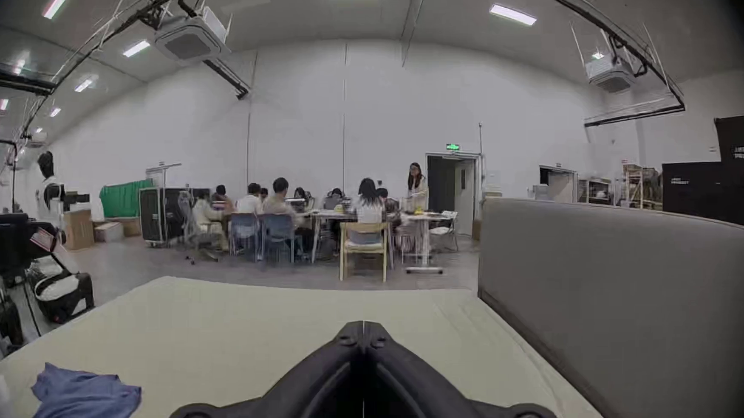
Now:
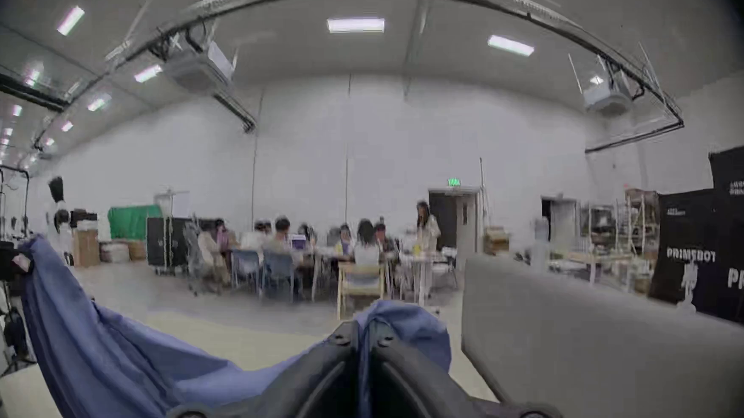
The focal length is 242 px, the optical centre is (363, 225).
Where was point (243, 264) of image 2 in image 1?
[241, 229]
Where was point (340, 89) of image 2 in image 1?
[336, 54]
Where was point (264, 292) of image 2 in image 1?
[264, 257]
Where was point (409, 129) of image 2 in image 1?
[407, 94]
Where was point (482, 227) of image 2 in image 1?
[481, 192]
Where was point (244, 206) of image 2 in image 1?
[238, 173]
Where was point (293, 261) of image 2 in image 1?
[293, 222]
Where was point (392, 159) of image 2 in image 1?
[390, 124]
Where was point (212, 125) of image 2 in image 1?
[204, 95]
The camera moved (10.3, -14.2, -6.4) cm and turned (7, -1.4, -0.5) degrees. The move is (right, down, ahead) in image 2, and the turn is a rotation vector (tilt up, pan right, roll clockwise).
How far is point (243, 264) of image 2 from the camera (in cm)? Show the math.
In image 1: (241, 229)
Lens distortion: too large to triangulate
Depth by eye ≈ 332.8 cm
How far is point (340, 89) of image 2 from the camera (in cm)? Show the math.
In image 1: (336, 54)
Lens distortion: too large to triangulate
Depth by eye ≈ 609.4 cm
